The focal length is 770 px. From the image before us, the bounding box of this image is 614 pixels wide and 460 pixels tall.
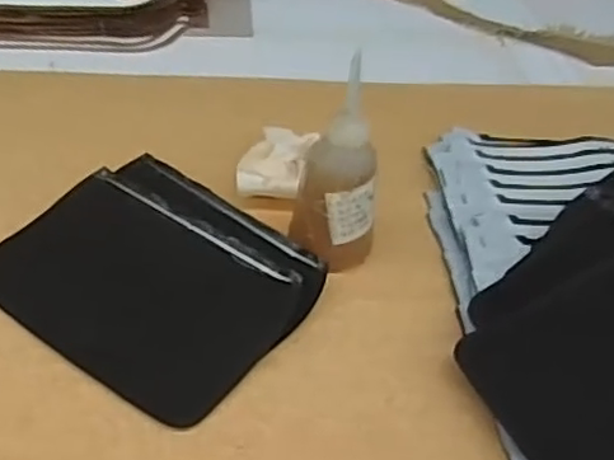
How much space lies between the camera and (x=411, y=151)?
2.443 feet

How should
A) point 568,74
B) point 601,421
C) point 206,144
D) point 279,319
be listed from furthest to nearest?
point 568,74 > point 206,144 > point 279,319 > point 601,421

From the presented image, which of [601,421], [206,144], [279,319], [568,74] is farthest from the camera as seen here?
[568,74]

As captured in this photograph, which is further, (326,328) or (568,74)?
(568,74)

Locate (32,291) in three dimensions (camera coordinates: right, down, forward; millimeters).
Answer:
(-198, 45, 544)

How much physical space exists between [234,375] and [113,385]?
0.08 meters

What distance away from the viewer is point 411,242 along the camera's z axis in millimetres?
650

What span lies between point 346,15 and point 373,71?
13.4 cm

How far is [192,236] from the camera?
0.58m

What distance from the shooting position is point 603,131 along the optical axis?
79.6cm

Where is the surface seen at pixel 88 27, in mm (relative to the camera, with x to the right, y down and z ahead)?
(-243, -226, 847)

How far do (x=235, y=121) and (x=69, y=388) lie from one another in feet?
1.07

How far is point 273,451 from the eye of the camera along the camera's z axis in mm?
481

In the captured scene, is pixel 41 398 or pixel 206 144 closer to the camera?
pixel 41 398

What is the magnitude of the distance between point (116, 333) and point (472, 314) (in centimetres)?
25.3

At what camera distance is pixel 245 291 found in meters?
0.55

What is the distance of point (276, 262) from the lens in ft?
1.88

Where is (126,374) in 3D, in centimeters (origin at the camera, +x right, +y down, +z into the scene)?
(-12.1, 9.7, 50.9)

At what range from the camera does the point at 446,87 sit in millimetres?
841

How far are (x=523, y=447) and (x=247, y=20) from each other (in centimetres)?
61.6

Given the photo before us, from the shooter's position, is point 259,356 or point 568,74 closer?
point 259,356

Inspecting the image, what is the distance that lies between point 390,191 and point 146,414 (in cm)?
31.7

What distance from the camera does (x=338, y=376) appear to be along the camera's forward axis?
0.54 m
